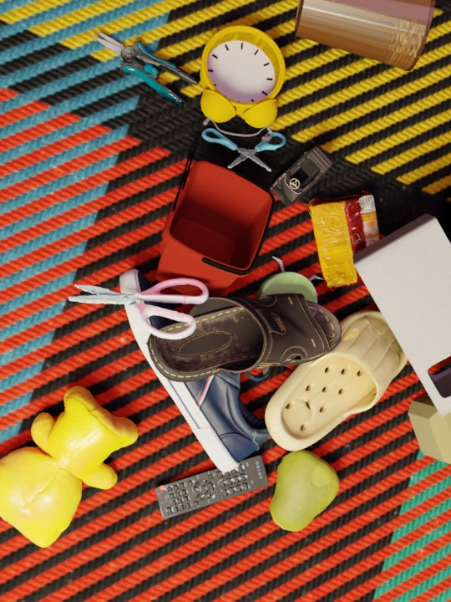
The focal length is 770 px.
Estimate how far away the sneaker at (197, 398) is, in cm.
100.0
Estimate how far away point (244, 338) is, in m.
0.910
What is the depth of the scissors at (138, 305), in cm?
91.1
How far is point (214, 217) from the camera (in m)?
0.878
